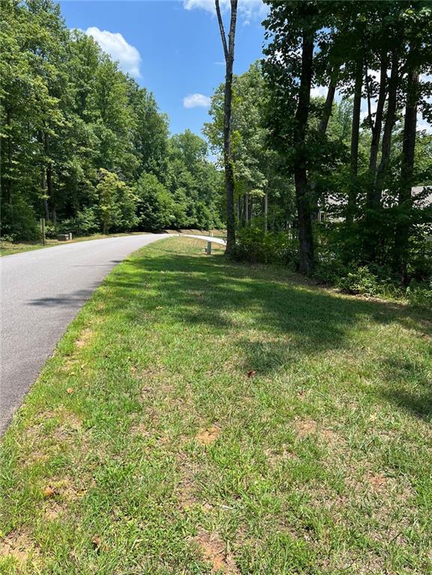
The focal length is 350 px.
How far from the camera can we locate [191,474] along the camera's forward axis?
208cm

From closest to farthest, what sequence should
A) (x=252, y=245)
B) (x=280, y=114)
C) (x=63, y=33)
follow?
(x=280, y=114) < (x=252, y=245) < (x=63, y=33)

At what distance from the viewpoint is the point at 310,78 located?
10023 millimetres

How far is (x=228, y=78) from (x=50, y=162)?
694 inches

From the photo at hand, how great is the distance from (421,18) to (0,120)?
2008 cm

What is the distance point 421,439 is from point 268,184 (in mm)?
32058

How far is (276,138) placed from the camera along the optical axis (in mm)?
10328

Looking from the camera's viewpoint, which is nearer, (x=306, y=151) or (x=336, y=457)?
(x=336, y=457)

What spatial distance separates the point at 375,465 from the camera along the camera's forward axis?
2197 millimetres

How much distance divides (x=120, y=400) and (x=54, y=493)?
37.5 inches

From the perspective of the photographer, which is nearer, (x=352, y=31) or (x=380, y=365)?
(x=380, y=365)

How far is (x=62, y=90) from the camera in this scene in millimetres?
26594

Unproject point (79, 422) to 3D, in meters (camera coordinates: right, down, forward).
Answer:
(-1.01, 1.00, 2.55)

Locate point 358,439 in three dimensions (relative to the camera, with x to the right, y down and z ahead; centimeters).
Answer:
(100, 107, 244)

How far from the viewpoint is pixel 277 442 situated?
238 cm

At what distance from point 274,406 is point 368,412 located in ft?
2.45

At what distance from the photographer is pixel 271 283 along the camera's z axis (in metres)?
8.87

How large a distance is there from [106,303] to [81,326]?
1246 millimetres

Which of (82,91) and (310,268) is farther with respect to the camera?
(82,91)

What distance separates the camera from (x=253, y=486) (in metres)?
1.98

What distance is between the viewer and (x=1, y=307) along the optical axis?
5.73 meters

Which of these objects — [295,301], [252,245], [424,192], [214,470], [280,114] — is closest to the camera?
[214,470]

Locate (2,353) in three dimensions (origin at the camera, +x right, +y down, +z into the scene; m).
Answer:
(-2.33, 0.73, 3.80)
